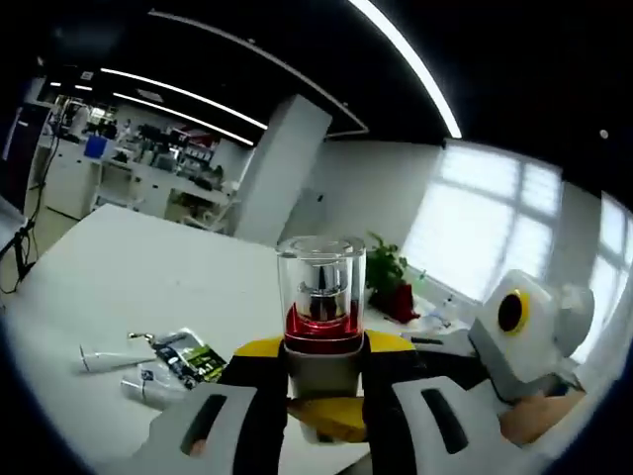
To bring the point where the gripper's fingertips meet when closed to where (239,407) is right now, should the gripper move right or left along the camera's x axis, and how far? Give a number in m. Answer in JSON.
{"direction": "left", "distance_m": 0.022}

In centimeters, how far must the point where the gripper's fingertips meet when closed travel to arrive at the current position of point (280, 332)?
48.5

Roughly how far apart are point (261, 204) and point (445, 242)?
252.0 centimetres

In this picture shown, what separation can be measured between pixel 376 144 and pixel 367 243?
1.663 meters

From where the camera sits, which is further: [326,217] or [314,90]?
[326,217]

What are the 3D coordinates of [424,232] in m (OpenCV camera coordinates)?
(1.273, -0.065, 2.354)

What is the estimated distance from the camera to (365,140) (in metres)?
3.356

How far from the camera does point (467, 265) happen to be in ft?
6.226

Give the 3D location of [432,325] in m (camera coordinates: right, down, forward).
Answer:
(0.633, 0.497, 0.994)

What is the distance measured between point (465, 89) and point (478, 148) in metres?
0.854

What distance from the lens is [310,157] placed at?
311.4 centimetres

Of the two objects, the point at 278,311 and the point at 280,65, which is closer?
the point at 278,311

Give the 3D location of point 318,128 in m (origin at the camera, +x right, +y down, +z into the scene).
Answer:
(-0.031, -1.710, 2.981)

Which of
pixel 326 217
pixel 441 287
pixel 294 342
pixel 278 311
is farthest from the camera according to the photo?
pixel 326 217

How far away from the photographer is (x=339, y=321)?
85 millimetres

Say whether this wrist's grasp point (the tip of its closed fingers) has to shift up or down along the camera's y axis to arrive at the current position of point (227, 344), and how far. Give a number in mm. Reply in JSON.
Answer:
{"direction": "down", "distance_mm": 195}

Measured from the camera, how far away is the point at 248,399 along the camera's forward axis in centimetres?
5.0

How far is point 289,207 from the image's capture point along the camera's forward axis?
10.664ft

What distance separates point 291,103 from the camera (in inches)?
104.49

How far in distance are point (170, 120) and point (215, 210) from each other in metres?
3.547

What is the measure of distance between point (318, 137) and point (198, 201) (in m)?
2.135

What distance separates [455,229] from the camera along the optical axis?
2.082 m

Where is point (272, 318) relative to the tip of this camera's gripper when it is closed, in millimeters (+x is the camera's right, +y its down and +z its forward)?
(-145, 195, 469)

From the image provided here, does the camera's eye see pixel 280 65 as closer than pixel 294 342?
No

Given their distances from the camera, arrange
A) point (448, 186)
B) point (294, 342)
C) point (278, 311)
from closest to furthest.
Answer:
point (294, 342) → point (278, 311) → point (448, 186)

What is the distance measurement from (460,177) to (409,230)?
3.172ft

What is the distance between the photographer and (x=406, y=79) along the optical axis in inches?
72.35
